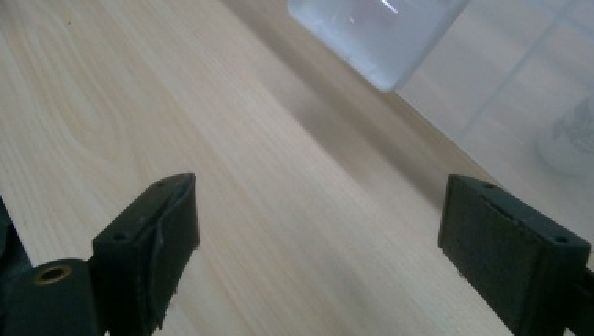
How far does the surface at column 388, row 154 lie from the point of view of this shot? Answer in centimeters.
It's about 19.0 centimeters away.
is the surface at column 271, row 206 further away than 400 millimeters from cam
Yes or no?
no
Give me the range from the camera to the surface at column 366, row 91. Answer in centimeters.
Roughly 20.6 centimeters.
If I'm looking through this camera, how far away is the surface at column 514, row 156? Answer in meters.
Depth: 0.188 meters.
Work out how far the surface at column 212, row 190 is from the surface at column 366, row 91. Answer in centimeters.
Around 10.7 centimeters.
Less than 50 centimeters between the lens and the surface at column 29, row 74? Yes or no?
yes
